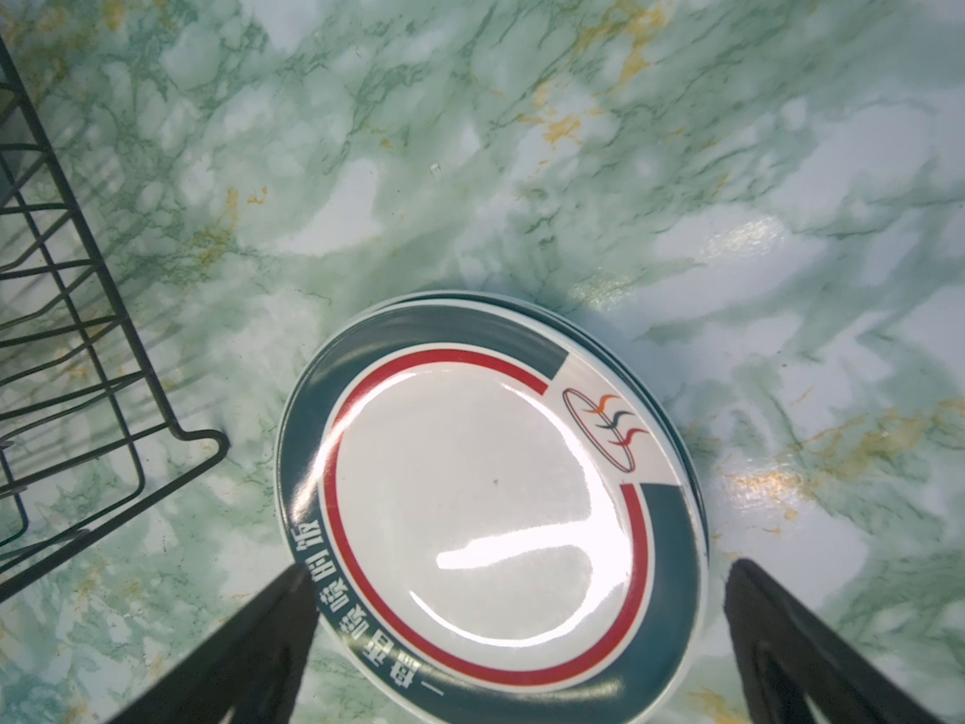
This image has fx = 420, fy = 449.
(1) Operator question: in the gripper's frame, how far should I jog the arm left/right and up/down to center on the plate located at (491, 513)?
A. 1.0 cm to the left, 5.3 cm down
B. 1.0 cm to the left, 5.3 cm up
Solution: A.
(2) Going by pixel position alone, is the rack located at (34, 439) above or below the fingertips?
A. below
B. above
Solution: B.
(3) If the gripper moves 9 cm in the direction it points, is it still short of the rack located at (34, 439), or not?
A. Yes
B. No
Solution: A.
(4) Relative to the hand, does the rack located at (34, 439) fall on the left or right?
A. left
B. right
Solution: A.
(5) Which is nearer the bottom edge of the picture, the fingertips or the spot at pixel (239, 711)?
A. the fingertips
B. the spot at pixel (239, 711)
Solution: B.
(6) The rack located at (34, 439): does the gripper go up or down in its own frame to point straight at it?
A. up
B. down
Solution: B.
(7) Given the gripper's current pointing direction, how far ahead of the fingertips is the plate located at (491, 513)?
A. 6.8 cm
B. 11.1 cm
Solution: A.
